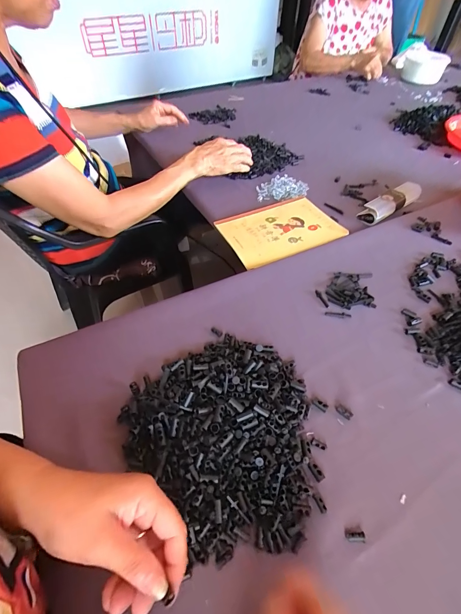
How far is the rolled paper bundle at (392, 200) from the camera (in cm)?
63.9
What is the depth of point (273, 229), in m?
0.580
